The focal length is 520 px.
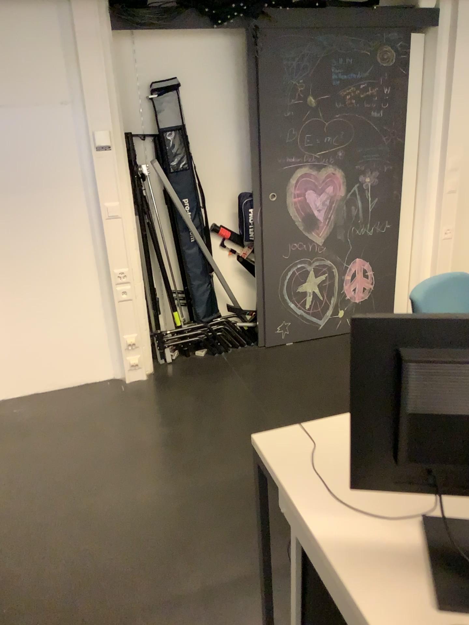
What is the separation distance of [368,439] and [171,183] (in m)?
2.60

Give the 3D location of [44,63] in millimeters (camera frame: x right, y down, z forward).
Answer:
(-983, -1257, 2689)

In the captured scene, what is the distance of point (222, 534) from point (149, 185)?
6.80 feet

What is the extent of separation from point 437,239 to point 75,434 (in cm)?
276

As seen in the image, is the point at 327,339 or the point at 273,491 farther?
the point at 327,339

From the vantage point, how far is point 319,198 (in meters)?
3.43

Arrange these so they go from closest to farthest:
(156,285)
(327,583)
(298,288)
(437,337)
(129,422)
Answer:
(437,337) < (327,583) < (129,422) < (156,285) < (298,288)

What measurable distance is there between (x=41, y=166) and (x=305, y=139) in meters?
1.59

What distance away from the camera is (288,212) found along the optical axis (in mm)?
3375

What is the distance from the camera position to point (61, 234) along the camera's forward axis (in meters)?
2.98

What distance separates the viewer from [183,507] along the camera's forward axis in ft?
7.23

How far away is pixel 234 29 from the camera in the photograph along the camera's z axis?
321cm

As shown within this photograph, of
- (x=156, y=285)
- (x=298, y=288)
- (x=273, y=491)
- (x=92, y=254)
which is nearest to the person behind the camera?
(x=273, y=491)

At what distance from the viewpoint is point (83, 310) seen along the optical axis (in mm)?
3174

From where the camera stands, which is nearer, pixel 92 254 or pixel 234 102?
pixel 92 254

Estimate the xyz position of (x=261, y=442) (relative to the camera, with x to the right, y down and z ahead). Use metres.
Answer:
(0.07, 0.36, 1.38)

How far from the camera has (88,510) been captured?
7.28 ft

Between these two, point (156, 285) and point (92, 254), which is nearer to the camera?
point (92, 254)

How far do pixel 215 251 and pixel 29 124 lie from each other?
144cm

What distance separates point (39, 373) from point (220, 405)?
1.16 m

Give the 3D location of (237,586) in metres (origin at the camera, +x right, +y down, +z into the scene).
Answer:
(0.01, 0.98, 1.81)

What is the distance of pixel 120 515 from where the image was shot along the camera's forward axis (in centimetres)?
218

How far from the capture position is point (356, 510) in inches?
44.2
